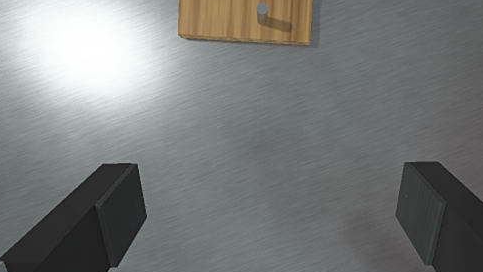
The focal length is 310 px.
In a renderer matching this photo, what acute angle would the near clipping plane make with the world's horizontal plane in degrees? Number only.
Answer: 5
